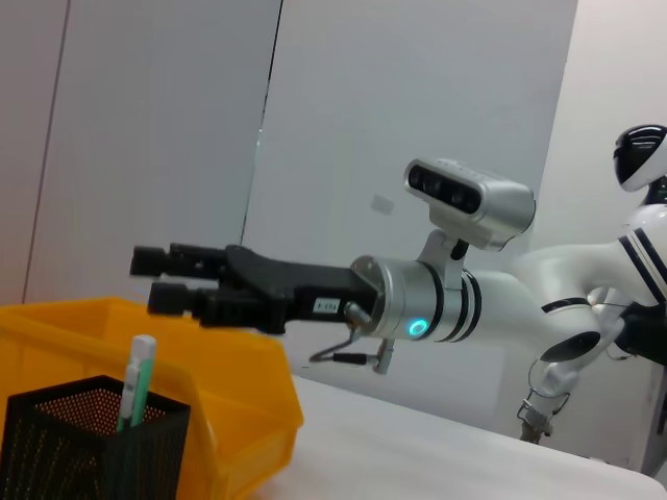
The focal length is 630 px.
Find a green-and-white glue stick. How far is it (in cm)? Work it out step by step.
Location: (137, 380)
Endpoints: (124, 381), (150, 386)
Size in the image = sqrt((150 - 124)**2 + (386 - 381)**2) = 26 px
Actual size ~ 1.5 cm
Depth = focal length * actual size / size in the image = 630 * 1.5 / 26 = 36.3 cm
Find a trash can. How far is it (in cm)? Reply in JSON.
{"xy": [241, 386], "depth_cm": 55.7}
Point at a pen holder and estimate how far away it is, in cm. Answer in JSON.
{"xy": [63, 439], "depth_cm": 33.2}
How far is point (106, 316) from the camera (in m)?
0.605
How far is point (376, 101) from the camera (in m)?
0.898
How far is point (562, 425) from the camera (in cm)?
257.0
